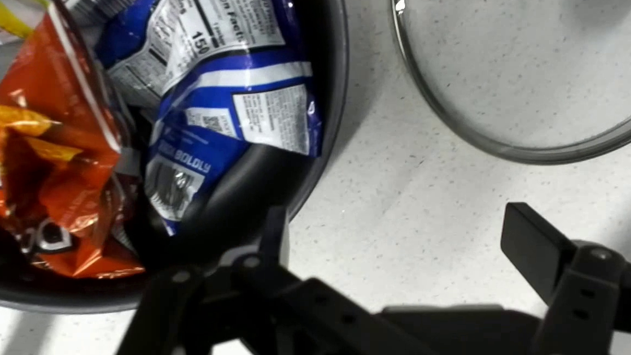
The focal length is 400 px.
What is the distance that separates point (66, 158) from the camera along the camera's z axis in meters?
0.199

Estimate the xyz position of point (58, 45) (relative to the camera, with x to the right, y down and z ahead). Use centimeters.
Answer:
(-11.6, -6.0, 18.2)

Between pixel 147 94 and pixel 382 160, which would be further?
pixel 382 160

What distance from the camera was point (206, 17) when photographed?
18.9 cm

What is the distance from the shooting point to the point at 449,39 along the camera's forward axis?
27.3 cm

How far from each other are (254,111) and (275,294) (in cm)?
13.3

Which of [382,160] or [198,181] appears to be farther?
[382,160]

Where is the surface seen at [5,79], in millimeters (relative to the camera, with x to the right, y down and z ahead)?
(-139, -44, 181)

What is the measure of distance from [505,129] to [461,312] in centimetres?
24.7

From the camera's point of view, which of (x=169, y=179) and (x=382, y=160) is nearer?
(x=169, y=179)

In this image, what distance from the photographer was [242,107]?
211 mm

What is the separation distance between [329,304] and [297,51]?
0.158m

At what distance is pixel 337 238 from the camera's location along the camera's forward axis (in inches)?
12.34

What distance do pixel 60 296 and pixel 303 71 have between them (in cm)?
19.0

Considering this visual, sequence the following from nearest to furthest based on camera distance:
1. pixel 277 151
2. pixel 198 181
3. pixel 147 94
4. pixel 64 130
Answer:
pixel 64 130 → pixel 147 94 → pixel 198 181 → pixel 277 151

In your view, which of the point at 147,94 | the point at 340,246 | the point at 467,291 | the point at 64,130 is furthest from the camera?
the point at 467,291

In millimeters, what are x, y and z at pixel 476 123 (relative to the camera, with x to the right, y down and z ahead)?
(121, -41, 297)

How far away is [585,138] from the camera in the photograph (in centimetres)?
31.6

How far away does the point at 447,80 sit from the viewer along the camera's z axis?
28.3cm

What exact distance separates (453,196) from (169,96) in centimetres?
22.3

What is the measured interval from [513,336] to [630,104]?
32.1 centimetres

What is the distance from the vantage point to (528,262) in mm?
141

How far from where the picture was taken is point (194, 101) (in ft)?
0.713
